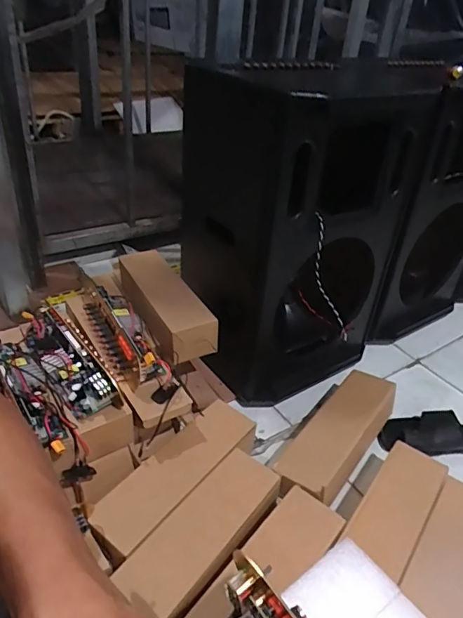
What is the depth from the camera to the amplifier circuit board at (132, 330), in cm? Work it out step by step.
Edges: (82, 273), (149, 381)
Physical size parallel to the image plane ≈ 23.7 cm
Size in the image = √((149 − 82)² + (381 − 273)²) = 127 px
Focal length ≈ 470 px
Depth = focal length × physical size / size in the image = 470 × 23.7 / 127 = 87.7 cm
